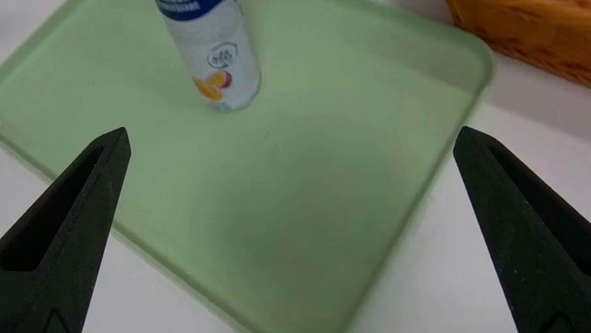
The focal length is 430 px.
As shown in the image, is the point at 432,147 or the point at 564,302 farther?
the point at 432,147

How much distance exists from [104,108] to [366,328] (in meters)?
0.266

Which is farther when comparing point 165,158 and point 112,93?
point 112,93

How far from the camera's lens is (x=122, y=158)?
11.0 cm

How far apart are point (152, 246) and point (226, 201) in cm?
6.1

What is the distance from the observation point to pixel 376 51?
13.62 inches

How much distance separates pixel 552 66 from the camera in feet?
1.045

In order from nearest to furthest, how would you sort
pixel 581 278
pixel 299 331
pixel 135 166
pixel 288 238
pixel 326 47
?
1. pixel 581 278
2. pixel 299 331
3. pixel 288 238
4. pixel 135 166
5. pixel 326 47

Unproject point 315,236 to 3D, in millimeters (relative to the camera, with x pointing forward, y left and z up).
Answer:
(285, -12, -46)

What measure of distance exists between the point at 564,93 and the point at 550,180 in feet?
0.234

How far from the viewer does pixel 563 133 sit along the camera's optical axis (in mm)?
305

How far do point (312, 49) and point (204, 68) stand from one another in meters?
0.109

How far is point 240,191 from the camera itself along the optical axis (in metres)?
0.304

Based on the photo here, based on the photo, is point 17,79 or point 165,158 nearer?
point 165,158

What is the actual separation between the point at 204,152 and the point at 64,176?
0.760ft

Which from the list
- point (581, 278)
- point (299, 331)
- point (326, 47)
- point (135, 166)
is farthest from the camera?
point (326, 47)

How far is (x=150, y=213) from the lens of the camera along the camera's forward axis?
0.995 feet

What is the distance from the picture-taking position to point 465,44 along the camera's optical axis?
0.333 meters

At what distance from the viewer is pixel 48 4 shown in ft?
1.381

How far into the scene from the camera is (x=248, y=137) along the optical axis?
32.3 centimetres

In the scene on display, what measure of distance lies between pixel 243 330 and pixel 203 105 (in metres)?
0.174

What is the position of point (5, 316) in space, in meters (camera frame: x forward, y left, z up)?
(0.060, 0.044, -0.023)

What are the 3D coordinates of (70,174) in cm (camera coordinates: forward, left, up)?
(9.1, 5.0, -0.2)
